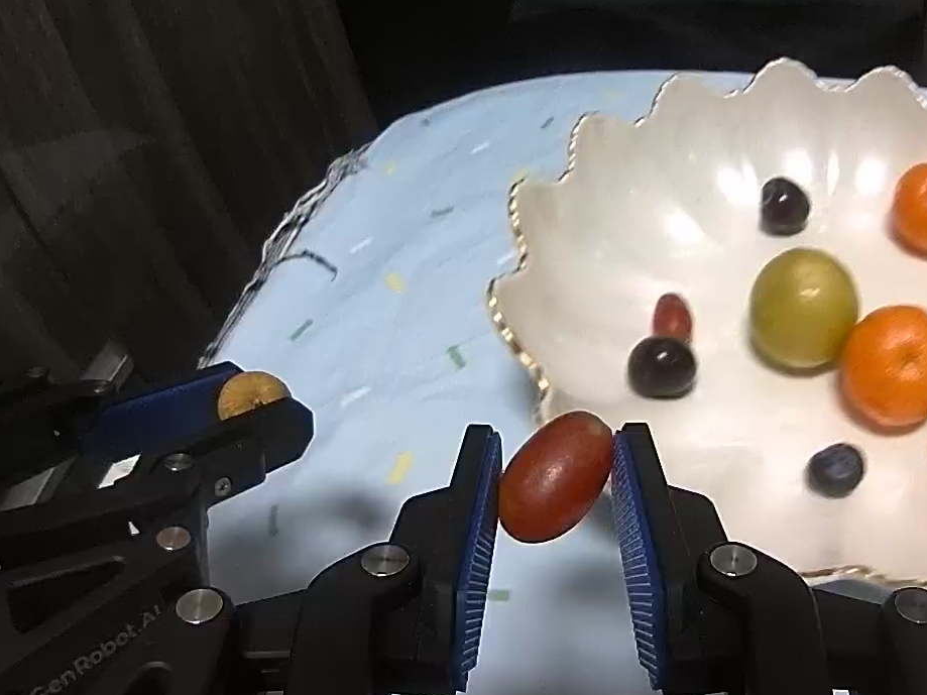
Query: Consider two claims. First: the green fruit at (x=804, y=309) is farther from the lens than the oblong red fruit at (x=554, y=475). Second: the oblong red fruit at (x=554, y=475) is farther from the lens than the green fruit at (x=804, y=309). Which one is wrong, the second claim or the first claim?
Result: the second claim
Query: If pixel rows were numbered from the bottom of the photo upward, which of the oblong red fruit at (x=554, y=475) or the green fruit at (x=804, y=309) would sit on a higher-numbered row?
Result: the green fruit
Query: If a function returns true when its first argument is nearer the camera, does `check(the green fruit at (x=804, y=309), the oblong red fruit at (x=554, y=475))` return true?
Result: no
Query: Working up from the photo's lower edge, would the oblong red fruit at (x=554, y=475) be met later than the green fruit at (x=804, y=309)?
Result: no
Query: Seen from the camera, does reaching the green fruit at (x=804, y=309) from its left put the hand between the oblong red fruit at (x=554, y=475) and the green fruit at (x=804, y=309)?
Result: yes
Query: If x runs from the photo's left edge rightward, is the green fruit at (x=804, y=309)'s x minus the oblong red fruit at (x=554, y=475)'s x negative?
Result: no
